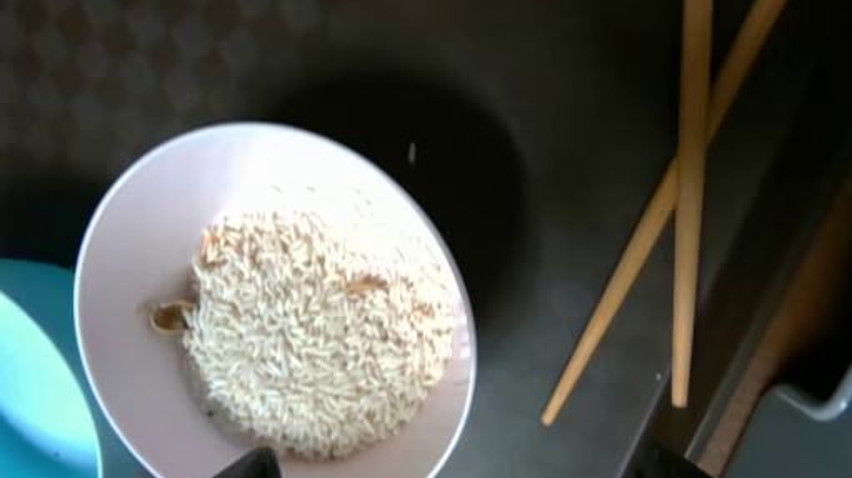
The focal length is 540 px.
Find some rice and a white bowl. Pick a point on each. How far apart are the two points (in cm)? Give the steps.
Rice: at (322, 318), depth ≈ 18.2 cm
White bowl: at (210, 172), depth ≈ 15.7 cm
Gap in the image plane ≈ 5.2 cm
Depth gap = 18.2 - 15.7 = 2.5 cm
Distance = √(gap in the image plane² + depth gap²) = √(5.2² + 2.5²) = 5.8 cm
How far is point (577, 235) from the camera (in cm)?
17.4
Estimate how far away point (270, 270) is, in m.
0.183
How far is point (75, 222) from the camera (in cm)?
20.5
